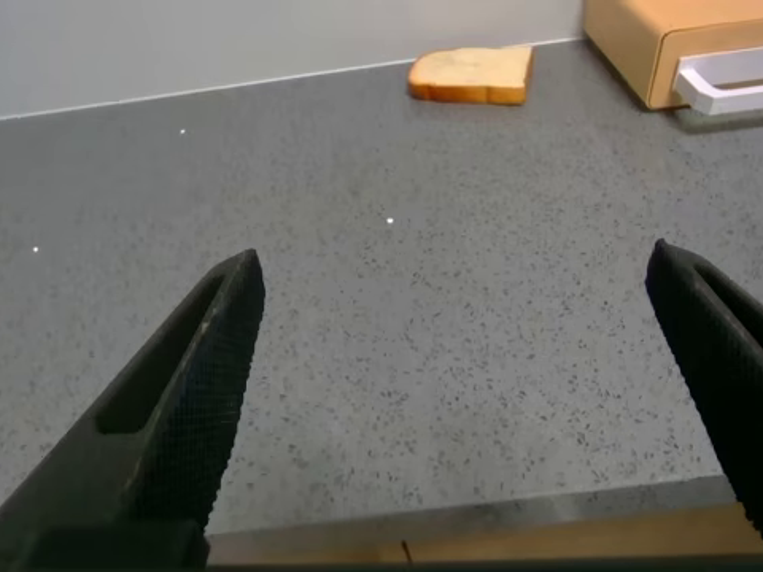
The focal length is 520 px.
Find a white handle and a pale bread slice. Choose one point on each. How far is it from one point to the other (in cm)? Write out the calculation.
White handle: at (708, 70), depth ≈ 46.7 cm
Pale bread slice: at (468, 73), depth ≈ 56.0 cm
Difference in the image plane ≈ 21.4 cm
Depth difference = 56.0 - 46.7 = 9.3 cm
Distance = sqrt(difference in the image plane^2 + depth difference^2) = sqrt(21.4^2 + 9.3^2) = 23.3 cm
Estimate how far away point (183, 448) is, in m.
0.077
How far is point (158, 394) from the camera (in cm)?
7.9
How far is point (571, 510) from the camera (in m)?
0.258
